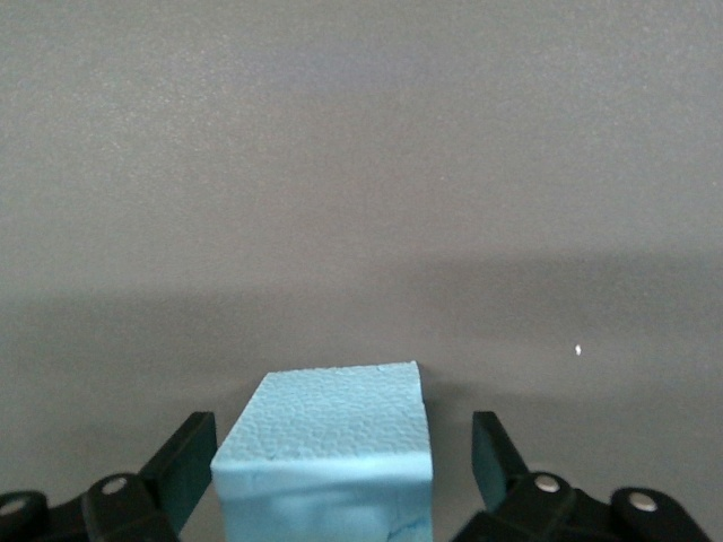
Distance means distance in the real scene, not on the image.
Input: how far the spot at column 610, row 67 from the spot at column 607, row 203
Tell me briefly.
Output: About 45 millimetres.
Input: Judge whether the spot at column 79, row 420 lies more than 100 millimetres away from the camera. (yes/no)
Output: Yes
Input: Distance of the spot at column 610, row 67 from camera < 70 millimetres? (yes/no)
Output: No
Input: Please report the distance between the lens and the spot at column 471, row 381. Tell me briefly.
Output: Roughly 165 millimetres from the viewpoint.
